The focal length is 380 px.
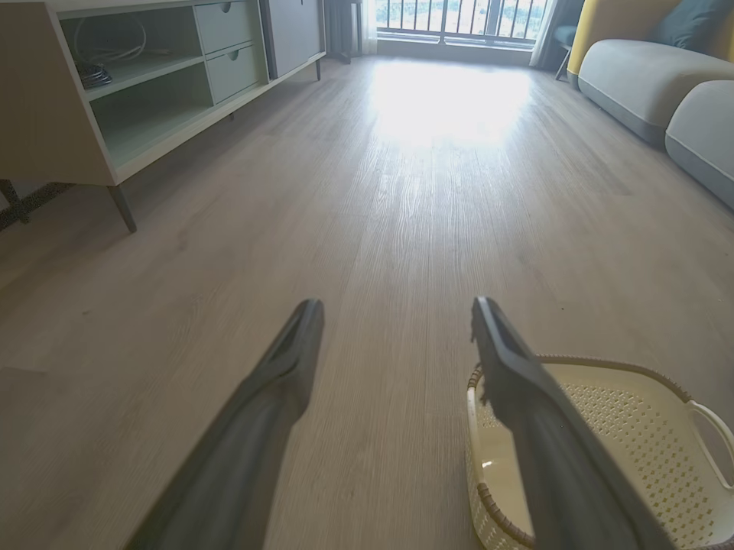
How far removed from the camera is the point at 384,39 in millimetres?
3148

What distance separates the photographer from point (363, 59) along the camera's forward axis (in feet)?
9.810

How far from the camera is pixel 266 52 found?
5.234 ft

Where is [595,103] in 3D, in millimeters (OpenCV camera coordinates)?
(1390, -1053, 2092)

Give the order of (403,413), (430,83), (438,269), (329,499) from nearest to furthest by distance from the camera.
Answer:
(329,499), (403,413), (438,269), (430,83)

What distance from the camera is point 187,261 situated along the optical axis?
942 mm

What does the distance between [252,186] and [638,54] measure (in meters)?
1.917

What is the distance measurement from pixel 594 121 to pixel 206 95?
183.9 centimetres

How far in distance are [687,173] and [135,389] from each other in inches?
74.36

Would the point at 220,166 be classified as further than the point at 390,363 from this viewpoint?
Yes

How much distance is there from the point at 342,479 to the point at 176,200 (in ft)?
3.235

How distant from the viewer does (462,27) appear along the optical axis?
3.113 metres

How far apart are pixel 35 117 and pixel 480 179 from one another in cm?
119.8

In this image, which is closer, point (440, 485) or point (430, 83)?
point (440, 485)

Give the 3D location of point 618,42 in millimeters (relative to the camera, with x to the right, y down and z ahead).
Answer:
(1423, -1331, 1902)

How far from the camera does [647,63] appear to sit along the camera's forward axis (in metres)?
1.529

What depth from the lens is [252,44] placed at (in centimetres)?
148.5

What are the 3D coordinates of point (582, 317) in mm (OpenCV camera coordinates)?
(461, 92, 757)

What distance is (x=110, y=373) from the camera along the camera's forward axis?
2.288ft

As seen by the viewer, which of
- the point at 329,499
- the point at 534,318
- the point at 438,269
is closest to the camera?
the point at 329,499

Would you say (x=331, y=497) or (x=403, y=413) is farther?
(x=403, y=413)

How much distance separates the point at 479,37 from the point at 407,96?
1.606 m

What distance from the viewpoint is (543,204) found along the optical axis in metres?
1.138
